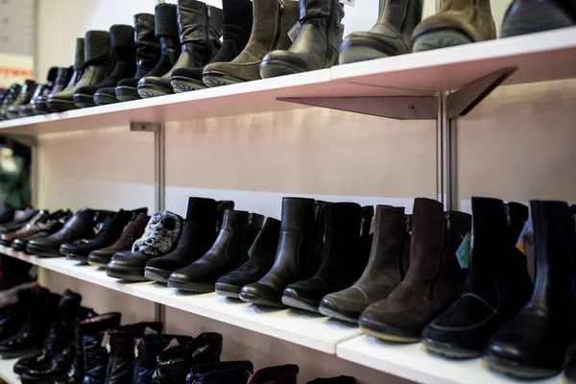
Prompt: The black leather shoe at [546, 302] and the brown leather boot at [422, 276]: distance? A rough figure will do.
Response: About 20 centimeters

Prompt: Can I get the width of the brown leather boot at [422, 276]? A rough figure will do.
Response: About 9 centimeters

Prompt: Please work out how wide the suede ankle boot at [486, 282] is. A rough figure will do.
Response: About 10 centimeters

